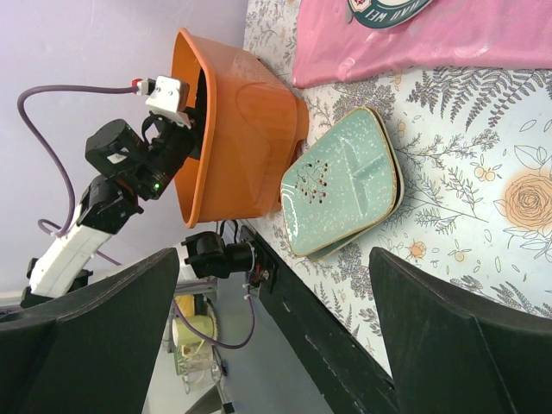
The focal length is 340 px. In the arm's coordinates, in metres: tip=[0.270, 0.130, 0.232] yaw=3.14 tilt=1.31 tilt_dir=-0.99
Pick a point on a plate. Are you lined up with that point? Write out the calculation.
Plate: pixel (340, 187)
Where the gripper would land if it went straight down: (545, 246)
Error right in the picture: about -0.213 m
Error up in the picture: about 0.067 m
Picture right, in the arm's axes = (cos(yaw), sin(yaw)) = (cos(3.14), sin(3.14)) = (-1.000, 0.002)
Picture up, in the arm's axes = (-sin(yaw), cos(yaw)) = (-0.002, -1.000)
Move = error right * picture right + error up * picture up = -0.213 * (-1.000, 0.002) + 0.067 * (-0.002, -1.000) = (0.213, -0.067) m
Target = tip + move = (0.270, 0.130) + (0.213, -0.067) = (0.483, 0.063) m
Length of the move = sqrt(0.213^2 + (-0.067)^2) = 0.223 m
Lined up (within 0.02 m)? 0.223 >= 0.02, so no
